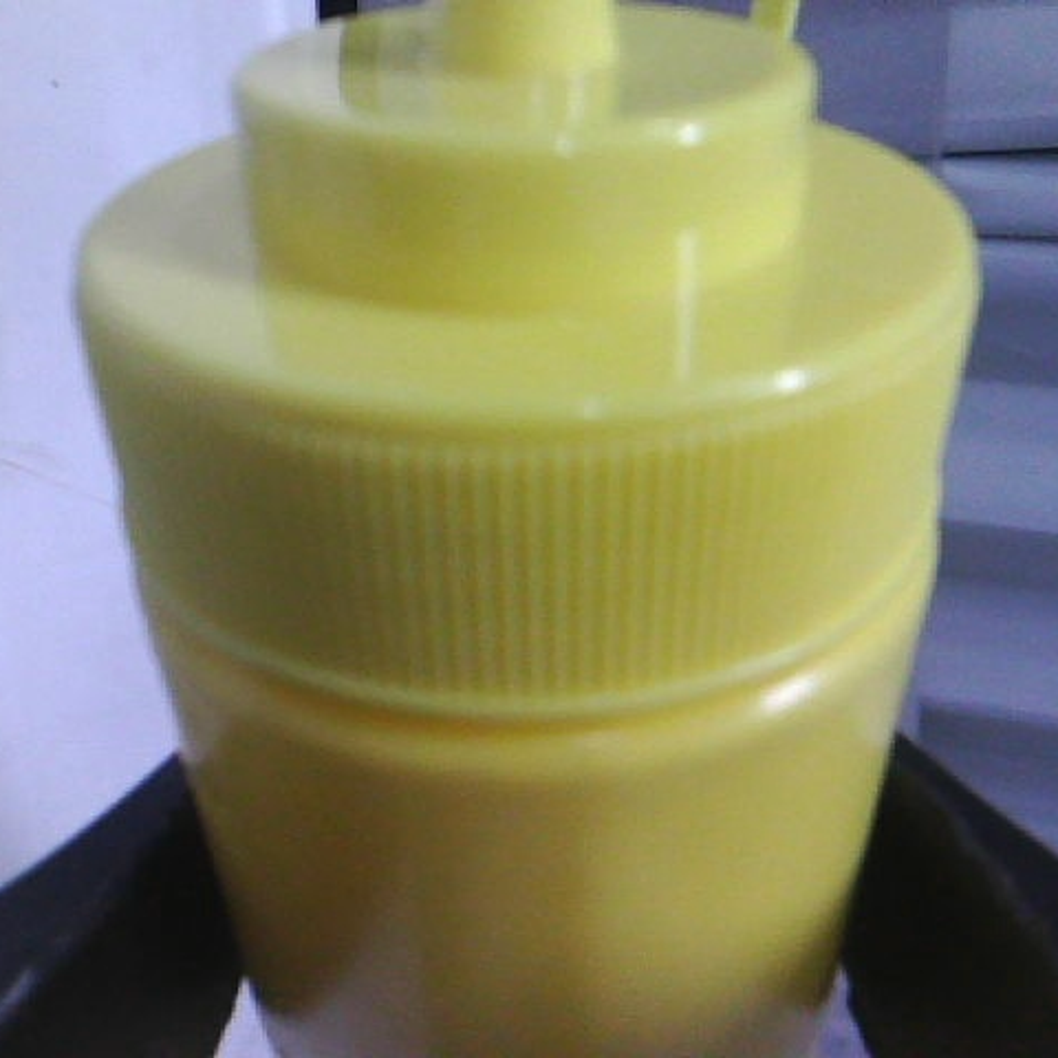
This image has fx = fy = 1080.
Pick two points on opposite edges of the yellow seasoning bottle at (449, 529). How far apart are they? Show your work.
Actual size ≈ 5.4 cm
Opposite edges: (131, 529), (933, 529)
Size in pixels = 933 − 131 = 802 px
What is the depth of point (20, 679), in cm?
26.3
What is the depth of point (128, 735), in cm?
29.2
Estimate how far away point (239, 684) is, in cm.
6.9
